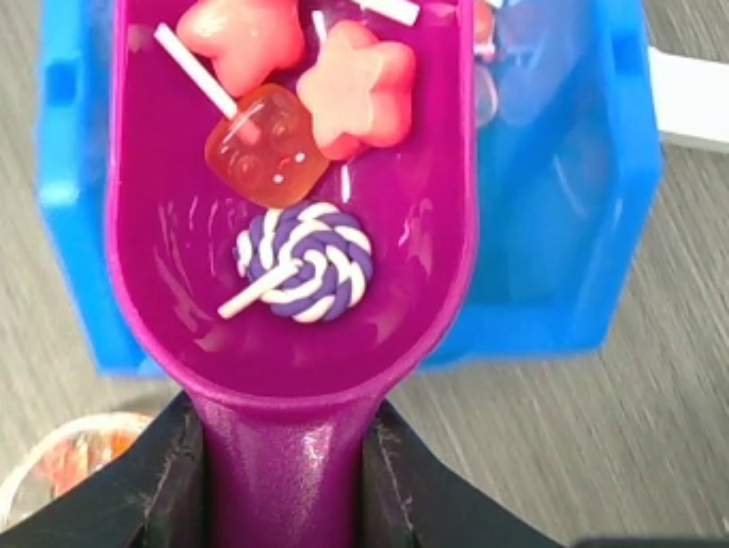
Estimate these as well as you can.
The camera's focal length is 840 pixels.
The estimated depth of the spot at pixel x=261, y=389 from the camera is 11 cm.
Depth comparison of the spot at pixel x=148, y=532 and the spot at pixel x=263, y=163: the farther is the spot at pixel x=263, y=163.
From the lens, the spot at pixel x=461, y=20 is about 13 cm away.
The spot at pixel x=438, y=218 lies at roughly 13 cm from the camera.
From where the picture was taken, the spot at pixel x=322, y=139 is about 14 cm away.
In camera coordinates, the spot at pixel x=636, y=410 has a depth of 34 cm.
Between the spot at pixel x=438, y=218 and the spot at pixel x=263, y=163, the distance is 3 cm.
